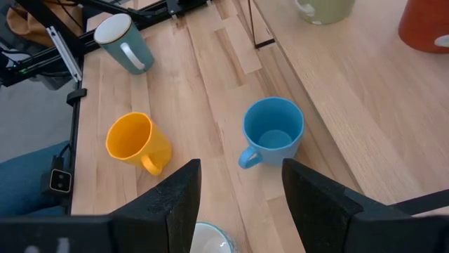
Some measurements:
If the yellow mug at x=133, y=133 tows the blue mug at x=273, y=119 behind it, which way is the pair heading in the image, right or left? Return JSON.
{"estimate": "left"}
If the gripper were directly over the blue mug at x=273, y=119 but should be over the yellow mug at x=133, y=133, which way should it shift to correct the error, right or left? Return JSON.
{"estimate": "left"}
